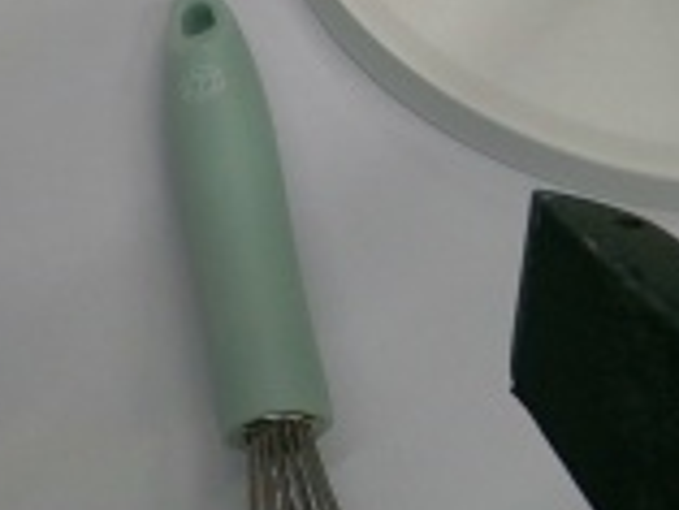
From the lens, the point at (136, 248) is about 8.4 in away.
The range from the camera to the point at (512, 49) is 10.1 in.
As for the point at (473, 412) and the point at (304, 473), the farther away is the point at (473, 412).
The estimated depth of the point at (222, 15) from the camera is 9.1 in.
